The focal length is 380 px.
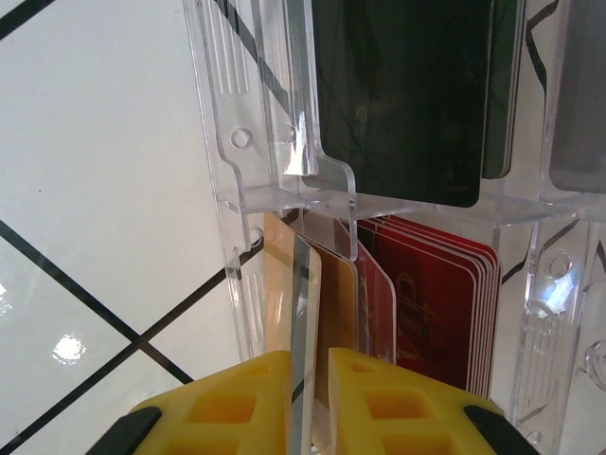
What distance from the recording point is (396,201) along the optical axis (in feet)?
0.309

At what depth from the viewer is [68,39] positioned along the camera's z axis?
109mm

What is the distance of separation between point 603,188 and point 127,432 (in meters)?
0.205

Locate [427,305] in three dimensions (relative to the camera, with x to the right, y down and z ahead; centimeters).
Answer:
(3.1, 1.8, 9.2)

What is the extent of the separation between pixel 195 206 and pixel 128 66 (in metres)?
0.049

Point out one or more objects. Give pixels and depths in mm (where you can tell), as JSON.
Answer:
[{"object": "black card", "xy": [407, 95], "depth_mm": 82}, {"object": "thin card", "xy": [305, 303]}]

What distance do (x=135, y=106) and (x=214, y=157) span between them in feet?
0.096

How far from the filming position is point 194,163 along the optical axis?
130 mm

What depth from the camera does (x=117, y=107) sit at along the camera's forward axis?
0.387ft

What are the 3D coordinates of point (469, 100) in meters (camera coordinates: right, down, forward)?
(0.033, -0.026, 0.073)

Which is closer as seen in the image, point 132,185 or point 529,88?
point 132,185

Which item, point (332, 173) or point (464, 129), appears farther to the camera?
point (332, 173)

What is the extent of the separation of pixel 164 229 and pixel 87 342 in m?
0.051

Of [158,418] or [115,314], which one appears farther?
[115,314]

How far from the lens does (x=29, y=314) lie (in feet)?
0.420

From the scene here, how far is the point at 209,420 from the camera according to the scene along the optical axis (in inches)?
2.84

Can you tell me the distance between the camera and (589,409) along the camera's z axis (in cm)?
24.9

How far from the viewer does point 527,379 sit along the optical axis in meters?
0.221
